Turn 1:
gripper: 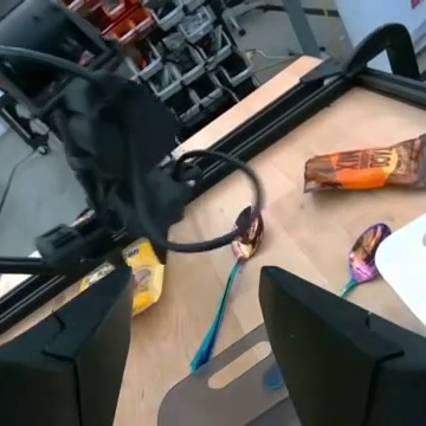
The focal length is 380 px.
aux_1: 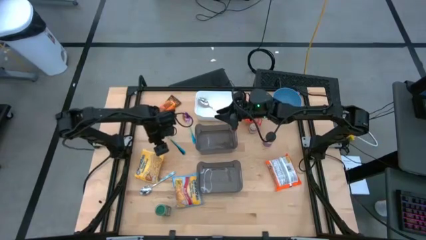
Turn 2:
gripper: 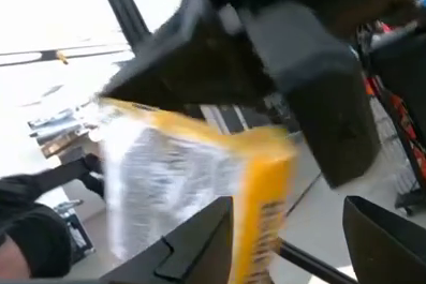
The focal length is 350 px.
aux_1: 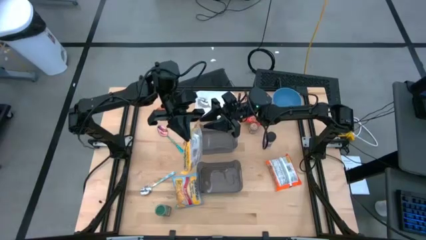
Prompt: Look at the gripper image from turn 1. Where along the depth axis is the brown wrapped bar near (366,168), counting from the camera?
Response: 39 cm

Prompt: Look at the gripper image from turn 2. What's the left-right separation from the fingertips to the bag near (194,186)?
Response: 3 cm left

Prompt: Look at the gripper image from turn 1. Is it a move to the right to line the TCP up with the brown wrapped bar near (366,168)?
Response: yes

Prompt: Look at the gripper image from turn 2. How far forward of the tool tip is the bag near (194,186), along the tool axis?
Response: 2 cm

